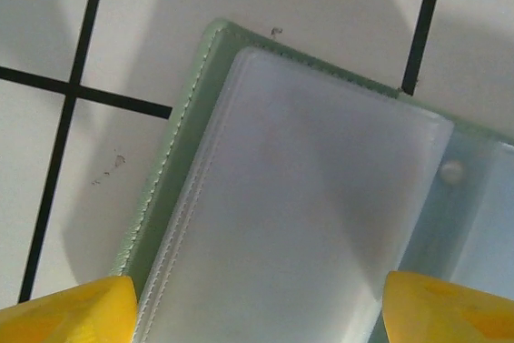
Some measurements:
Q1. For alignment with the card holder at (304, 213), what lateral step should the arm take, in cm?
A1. Just about 1.3 cm to the right.

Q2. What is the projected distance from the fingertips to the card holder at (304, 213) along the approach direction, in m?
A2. The card holder at (304, 213) is 0.013 m ahead.

